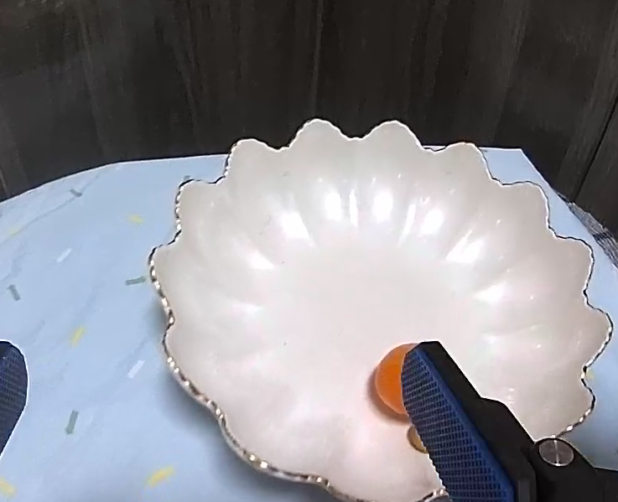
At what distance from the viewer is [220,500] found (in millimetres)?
261

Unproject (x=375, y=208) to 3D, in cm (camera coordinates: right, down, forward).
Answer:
(5.3, -3.3, 40.4)

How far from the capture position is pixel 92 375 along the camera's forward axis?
0.299 meters

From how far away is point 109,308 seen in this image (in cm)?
33.5

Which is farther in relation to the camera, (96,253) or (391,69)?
(391,69)

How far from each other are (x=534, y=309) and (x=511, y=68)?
0.282 m

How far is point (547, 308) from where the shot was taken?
33.5 centimetres

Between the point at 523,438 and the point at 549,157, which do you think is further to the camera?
the point at 549,157

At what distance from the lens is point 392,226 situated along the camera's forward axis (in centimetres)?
40.3

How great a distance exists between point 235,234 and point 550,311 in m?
0.229

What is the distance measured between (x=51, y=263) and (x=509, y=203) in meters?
0.350

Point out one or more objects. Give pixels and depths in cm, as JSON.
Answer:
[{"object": "tangerine", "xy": [388, 379], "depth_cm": 28.3}, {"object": "white scalloped bowl", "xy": [346, 274], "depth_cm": 37.9}, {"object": "blue cloth", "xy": [53, 307], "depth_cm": 32.7}]

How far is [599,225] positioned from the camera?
1.481 ft

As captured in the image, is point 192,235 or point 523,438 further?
point 192,235

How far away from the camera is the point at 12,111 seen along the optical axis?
0.395 meters

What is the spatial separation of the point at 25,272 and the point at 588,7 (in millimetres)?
542

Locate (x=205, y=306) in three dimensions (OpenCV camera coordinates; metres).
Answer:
(-0.064, 0.035, 0.317)

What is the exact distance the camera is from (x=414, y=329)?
0.350 metres
